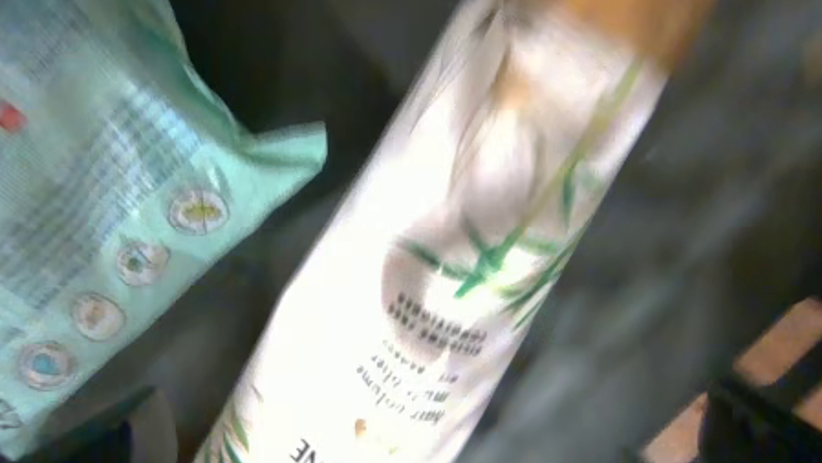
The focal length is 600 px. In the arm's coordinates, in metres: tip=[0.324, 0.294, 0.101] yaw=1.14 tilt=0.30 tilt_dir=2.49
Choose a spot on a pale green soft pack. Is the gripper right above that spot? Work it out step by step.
Pale green soft pack: at (57, 224)
Spot straight below the gripper: (419, 281)
Error right in the picture ≈ -0.087 m
Error up in the picture ≈ 0.022 m
Picture right, in the arm's axes = (cos(yaw), sin(yaw)) = (cos(1.14), sin(1.14)) = (0.418, 0.909)
Picture up, in the arm's axes = (-sin(yaw), cos(yaw)) = (-0.909, 0.418)
Move = error right × picture right + error up × picture up = -0.087 × (0.418, 0.909) + 0.022 × (-0.909, 0.418) = (-0.056, -0.070) m
Target = tip + move = (0.324, 0.294) + (-0.056, -0.070) = (0.268, 0.224) m
Distance to move = √((-0.056)² + (-0.070)²) = 0.090 m
Lined up (within 0.02 m)? 0.090 ≥ 0.02, so no
